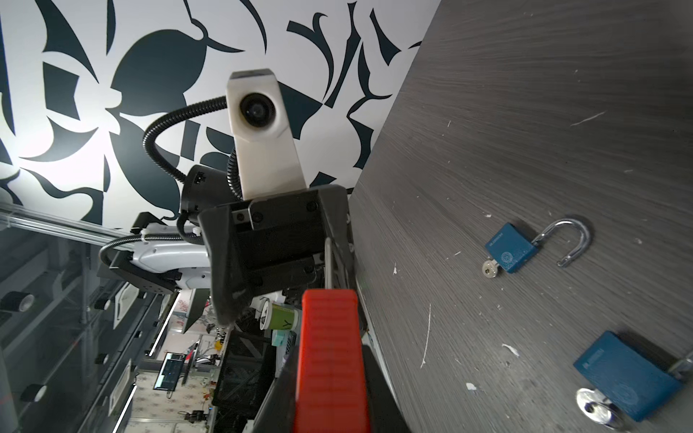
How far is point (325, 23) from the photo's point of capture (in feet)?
1.855

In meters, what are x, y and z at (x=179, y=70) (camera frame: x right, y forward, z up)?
(-0.349, 0.559, 0.322)

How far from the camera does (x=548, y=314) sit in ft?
0.700

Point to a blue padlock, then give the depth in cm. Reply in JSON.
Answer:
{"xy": [510, 252], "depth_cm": 24.4}

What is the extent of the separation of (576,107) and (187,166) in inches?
29.96

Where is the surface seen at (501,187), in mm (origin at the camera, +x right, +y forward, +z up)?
(201, 284, 35)

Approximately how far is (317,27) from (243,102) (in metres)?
0.544

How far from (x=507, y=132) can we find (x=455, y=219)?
4.53 inches

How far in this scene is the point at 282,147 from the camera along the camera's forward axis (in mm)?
171

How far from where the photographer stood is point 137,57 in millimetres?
535

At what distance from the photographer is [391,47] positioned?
1.997 ft

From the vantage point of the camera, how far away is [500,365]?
0.778 feet

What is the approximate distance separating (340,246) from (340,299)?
0.135 feet

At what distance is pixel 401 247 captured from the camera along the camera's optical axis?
42.5 cm

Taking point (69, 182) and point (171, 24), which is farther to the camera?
point (69, 182)

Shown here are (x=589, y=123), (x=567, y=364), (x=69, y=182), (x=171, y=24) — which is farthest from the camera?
(x=69, y=182)

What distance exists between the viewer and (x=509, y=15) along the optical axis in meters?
0.340

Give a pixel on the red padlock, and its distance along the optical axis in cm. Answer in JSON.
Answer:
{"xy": [329, 356], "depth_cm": 7.2}

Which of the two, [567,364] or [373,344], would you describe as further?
[373,344]
